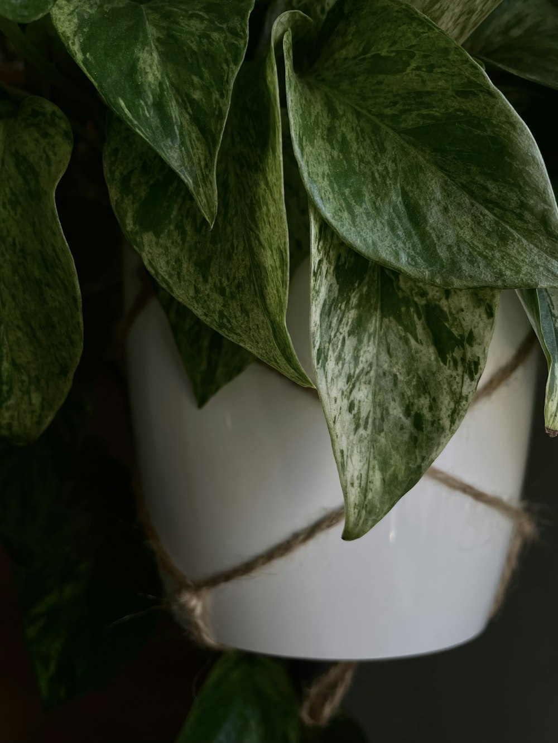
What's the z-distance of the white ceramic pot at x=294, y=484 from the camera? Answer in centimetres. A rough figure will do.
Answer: About 38 cm
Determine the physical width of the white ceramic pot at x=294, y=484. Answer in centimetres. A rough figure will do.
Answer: About 14 cm
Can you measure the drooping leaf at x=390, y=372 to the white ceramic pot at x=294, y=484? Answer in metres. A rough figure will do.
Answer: About 0.07 m
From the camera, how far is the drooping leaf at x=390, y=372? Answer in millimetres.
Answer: About 332 mm
